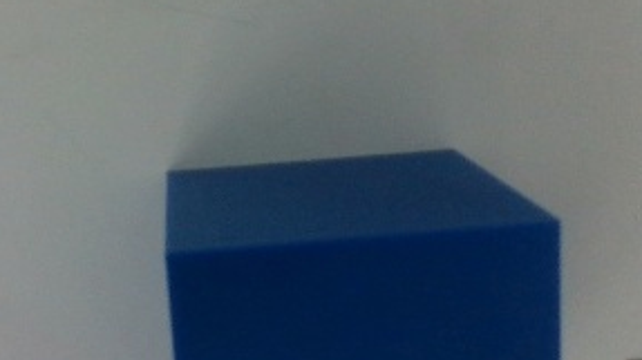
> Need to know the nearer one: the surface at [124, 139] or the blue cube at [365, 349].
the blue cube at [365, 349]
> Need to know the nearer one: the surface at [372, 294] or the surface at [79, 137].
the surface at [372, 294]
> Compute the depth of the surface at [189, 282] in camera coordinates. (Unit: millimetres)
127 mm
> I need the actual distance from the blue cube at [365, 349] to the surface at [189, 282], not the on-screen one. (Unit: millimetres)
24 mm
